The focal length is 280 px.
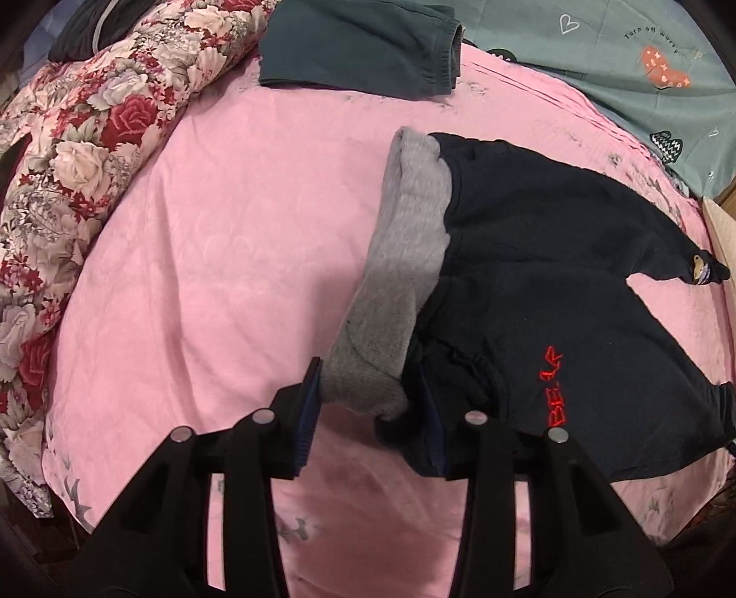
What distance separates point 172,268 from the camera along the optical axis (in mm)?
173

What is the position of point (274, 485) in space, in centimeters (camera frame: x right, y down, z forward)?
(-4.9, 10.2, 12.0)

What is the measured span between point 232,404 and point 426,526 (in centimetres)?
12.8

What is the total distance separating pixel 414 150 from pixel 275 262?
0.125 m

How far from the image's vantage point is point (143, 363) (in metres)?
0.139

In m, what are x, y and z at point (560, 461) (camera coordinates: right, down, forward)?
(0.051, 0.044, 0.052)

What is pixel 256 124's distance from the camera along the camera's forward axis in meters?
0.247

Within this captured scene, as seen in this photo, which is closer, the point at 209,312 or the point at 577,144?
the point at 209,312

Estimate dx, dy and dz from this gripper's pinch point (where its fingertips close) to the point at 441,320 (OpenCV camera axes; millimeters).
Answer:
(36, -22, 4)

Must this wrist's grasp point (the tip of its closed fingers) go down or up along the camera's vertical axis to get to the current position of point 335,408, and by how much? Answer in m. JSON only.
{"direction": "down", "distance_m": 0.027}

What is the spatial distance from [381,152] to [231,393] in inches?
8.99

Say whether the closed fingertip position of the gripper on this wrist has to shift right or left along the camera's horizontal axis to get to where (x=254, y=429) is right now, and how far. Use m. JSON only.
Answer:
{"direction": "left", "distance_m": 0.032}

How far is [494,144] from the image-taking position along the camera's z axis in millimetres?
208

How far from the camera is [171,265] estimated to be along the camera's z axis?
17.4 cm

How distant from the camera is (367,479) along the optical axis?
126 mm

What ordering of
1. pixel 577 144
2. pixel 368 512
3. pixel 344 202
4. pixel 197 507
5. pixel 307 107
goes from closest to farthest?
pixel 197 507 → pixel 368 512 → pixel 344 202 → pixel 307 107 → pixel 577 144

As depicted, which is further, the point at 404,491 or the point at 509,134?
the point at 509,134

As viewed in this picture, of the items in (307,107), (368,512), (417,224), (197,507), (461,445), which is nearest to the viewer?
(197,507)

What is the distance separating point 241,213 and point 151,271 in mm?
83

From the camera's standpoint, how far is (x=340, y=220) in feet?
0.662

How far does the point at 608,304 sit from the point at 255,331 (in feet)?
0.774

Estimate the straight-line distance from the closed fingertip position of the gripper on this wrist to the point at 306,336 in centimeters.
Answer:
5.0

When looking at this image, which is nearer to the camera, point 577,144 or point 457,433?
point 457,433

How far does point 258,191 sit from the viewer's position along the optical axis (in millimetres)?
209

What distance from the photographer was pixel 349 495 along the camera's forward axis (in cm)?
12.1

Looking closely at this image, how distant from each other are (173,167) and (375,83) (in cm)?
24.3

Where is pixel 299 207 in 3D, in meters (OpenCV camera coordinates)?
(-0.052, -0.065, 0.204)
